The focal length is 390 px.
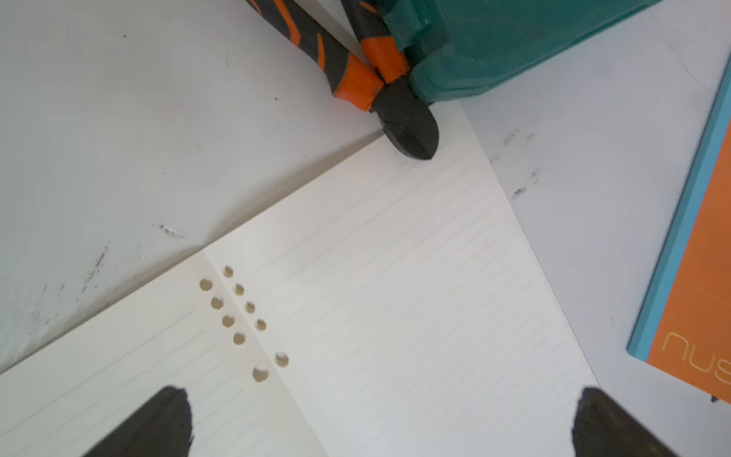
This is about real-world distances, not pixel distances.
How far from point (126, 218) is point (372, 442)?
6.29 inches

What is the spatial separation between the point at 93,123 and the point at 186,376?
11.6cm

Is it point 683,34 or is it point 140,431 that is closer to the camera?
point 140,431

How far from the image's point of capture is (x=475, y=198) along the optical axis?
214 millimetres

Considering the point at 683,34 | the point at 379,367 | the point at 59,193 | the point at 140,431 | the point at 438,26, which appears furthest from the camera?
the point at 683,34

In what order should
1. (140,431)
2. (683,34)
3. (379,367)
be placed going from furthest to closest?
(683,34) → (379,367) → (140,431)

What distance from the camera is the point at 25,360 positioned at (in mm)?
181

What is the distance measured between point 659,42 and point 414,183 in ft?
0.608

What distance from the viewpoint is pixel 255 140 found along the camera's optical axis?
0.621ft

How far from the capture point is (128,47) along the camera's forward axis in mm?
174

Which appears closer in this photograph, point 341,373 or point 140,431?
point 140,431

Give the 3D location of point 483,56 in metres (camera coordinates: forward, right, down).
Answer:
(0.150, 0.048, -0.065)

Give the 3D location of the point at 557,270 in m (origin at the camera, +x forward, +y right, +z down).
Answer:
(0.230, 0.114, 0.023)

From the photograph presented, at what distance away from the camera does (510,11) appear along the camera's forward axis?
0.494ft

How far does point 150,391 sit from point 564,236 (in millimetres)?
229

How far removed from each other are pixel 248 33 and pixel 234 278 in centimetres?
11.0

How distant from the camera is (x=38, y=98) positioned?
0.170 m

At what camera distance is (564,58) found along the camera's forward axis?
217mm

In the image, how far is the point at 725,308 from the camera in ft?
0.833

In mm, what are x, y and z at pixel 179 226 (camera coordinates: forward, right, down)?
(188, -86, -2)

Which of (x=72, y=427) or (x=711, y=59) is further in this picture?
(x=711, y=59)

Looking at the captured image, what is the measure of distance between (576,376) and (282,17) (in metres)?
0.247

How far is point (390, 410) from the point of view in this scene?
0.217 m
